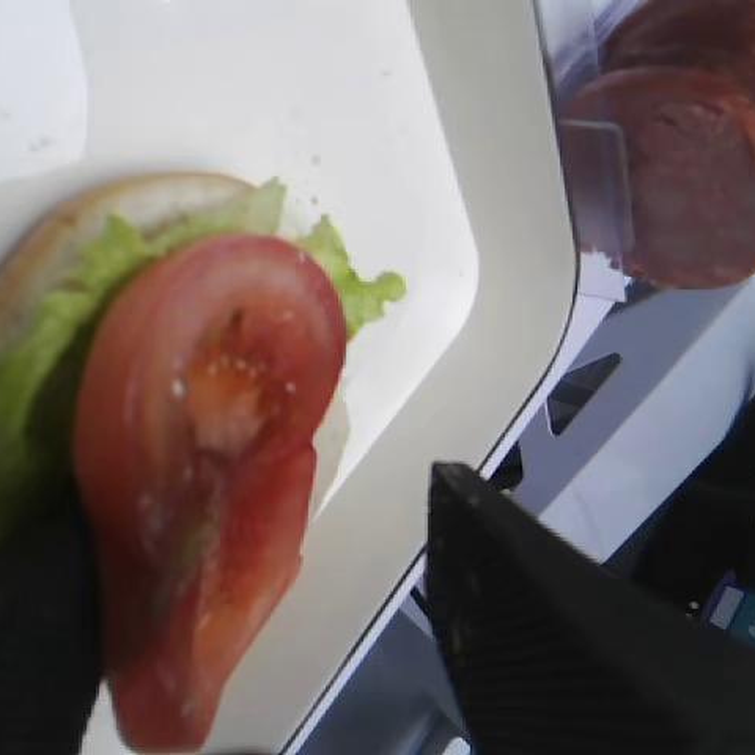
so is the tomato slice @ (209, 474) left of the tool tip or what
Yes.
